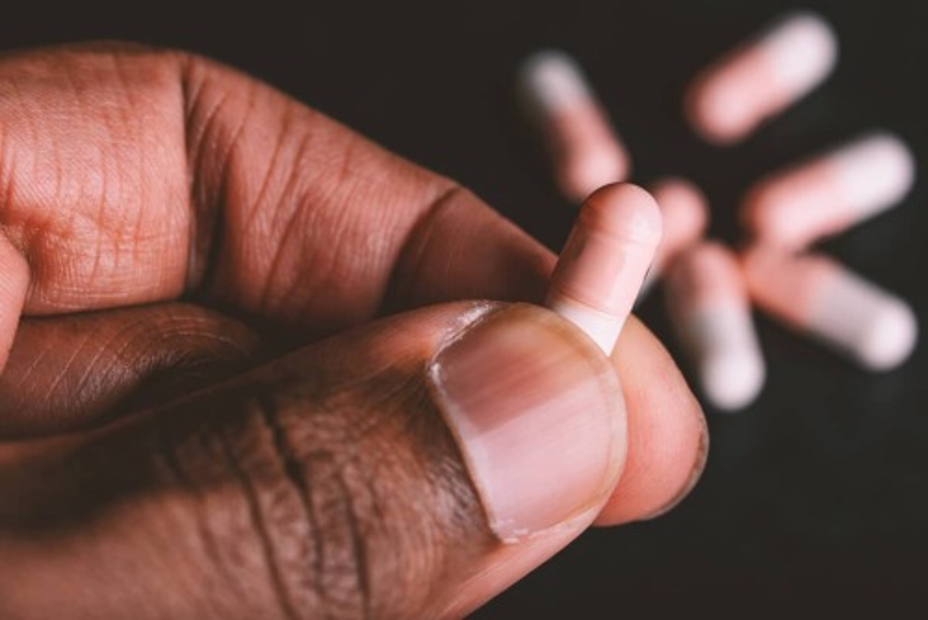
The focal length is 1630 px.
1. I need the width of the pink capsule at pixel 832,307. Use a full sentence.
To fit around the pink capsule at pixel 832,307, the fingers should spread 0.7 centimetres.
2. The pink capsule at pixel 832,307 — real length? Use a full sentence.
The maximum extent of the pink capsule at pixel 832,307 is roughly 1.7 centimetres.
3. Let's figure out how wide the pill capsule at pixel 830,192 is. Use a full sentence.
A grasp on the pill capsule at pixel 830,192 requires a jaw opening of about 0.7 centimetres.
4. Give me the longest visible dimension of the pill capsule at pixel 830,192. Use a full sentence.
The actual length of the pill capsule at pixel 830,192 is close to 1.7 centimetres.
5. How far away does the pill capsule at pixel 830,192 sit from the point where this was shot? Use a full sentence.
From the lens, the pill capsule at pixel 830,192 is about 15.2 centimetres away.
